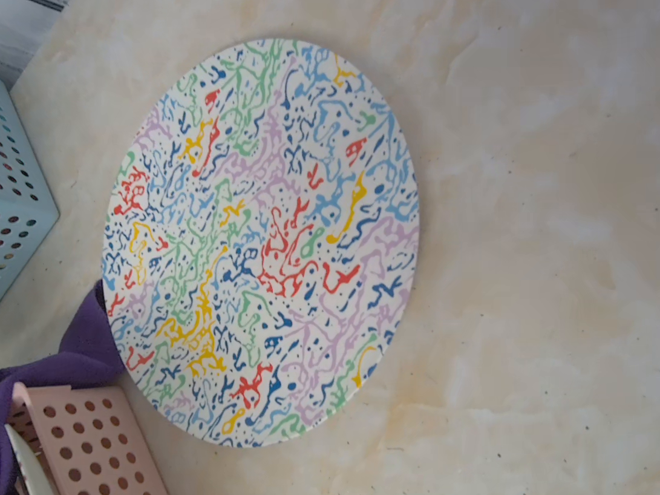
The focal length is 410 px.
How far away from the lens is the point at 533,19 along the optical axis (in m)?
0.22

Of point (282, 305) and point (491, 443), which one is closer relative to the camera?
point (491, 443)

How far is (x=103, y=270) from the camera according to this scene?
312 mm

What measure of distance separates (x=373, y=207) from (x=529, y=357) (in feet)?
0.34

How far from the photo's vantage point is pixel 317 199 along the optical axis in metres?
0.25

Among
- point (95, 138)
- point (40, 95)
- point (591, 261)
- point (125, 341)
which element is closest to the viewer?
point (591, 261)

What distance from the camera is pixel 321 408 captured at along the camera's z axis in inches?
8.99

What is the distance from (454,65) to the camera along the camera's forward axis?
0.23m

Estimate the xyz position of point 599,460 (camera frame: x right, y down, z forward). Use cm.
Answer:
(11.7, 8.8, 18.5)

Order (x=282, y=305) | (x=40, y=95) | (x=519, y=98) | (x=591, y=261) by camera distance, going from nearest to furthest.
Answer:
(x=591, y=261), (x=519, y=98), (x=282, y=305), (x=40, y=95)

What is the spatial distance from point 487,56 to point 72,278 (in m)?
0.35

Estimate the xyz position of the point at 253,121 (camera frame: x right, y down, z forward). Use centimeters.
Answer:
(-5.3, -7.7, 27.9)

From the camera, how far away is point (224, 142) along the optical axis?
287 mm

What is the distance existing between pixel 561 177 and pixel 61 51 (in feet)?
1.41

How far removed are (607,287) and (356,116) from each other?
0.487 ft

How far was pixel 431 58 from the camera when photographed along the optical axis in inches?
9.46

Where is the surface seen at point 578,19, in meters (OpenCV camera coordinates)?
(0.113, -0.097, 0.217)

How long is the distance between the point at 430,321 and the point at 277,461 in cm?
12.4

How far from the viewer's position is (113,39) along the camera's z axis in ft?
1.16

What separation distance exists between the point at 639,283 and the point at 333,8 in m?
0.21

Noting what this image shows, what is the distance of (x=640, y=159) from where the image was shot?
198 millimetres

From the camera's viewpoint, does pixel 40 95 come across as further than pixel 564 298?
Yes
